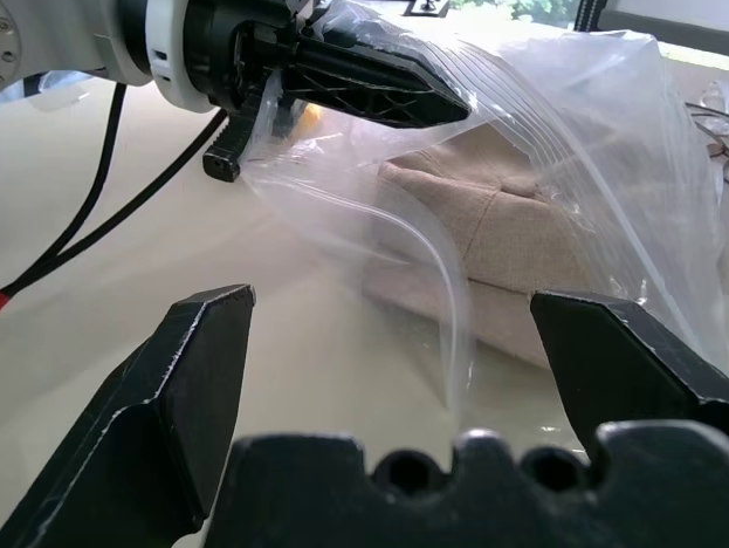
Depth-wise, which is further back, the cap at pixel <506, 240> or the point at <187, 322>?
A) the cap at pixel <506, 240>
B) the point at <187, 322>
A) the cap at pixel <506, 240>

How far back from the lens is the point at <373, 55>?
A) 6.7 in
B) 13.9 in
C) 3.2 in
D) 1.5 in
A) 6.7 in

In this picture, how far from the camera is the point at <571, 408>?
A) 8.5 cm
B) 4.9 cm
A) 8.5 cm

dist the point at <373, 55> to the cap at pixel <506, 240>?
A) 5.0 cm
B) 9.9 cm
B) 9.9 cm

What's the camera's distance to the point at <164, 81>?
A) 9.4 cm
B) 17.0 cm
B) 17.0 cm

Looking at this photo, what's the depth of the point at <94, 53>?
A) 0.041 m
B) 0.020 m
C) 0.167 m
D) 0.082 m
C) 0.167 m

